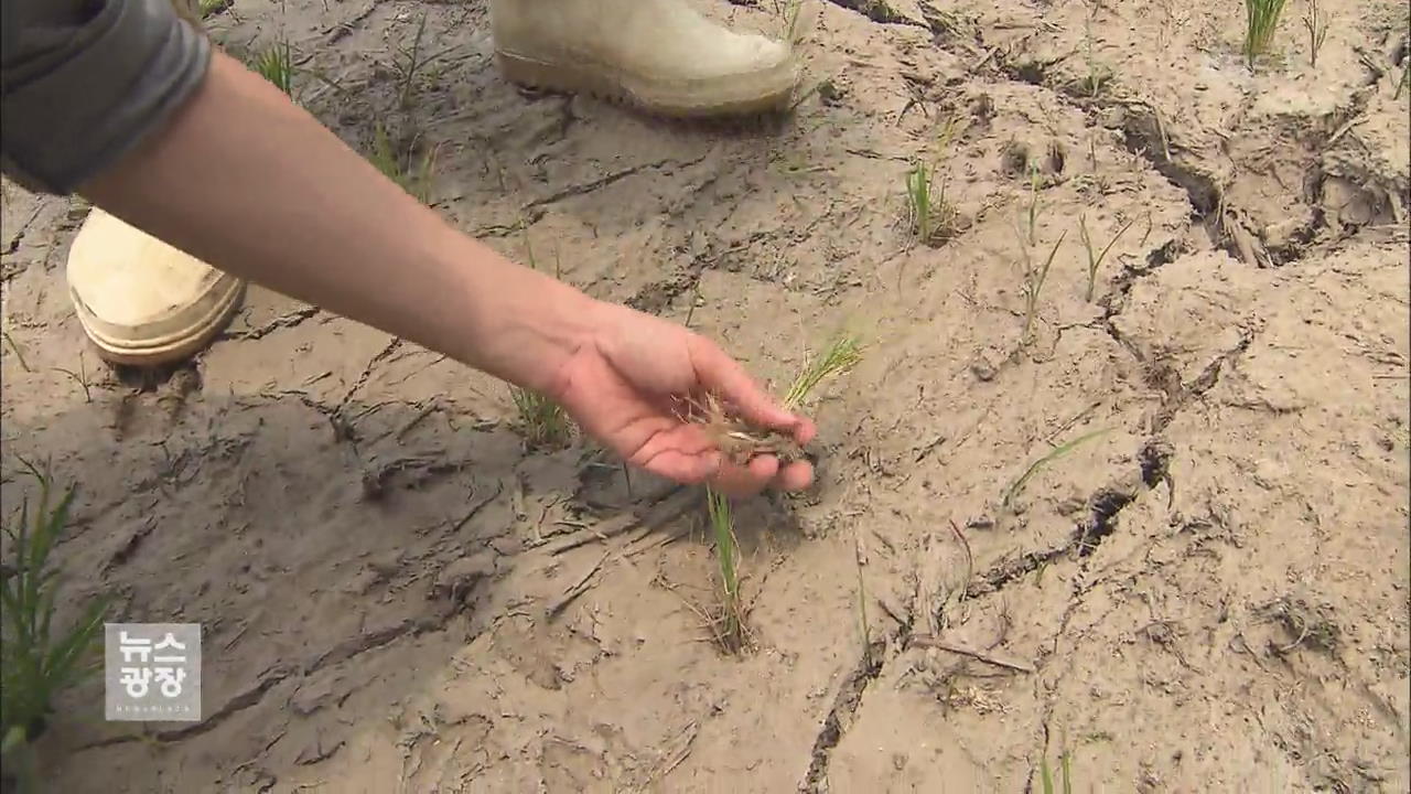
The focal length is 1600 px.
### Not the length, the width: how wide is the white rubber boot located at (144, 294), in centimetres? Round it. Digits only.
11

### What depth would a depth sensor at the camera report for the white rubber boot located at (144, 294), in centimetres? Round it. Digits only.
105

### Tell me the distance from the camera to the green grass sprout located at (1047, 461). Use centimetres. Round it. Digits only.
95

